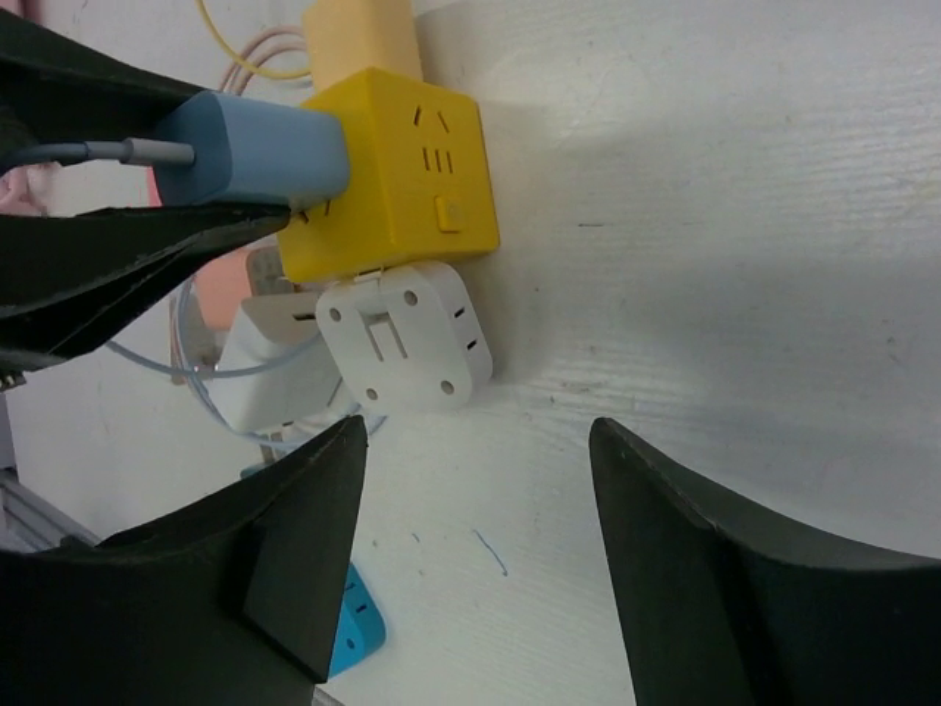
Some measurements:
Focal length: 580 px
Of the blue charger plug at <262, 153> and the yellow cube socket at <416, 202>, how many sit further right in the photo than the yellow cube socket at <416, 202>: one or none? none
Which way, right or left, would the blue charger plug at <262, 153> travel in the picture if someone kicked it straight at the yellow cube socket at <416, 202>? right
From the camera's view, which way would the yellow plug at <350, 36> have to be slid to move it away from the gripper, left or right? left
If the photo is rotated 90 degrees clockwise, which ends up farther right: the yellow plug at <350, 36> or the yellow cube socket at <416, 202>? the yellow plug
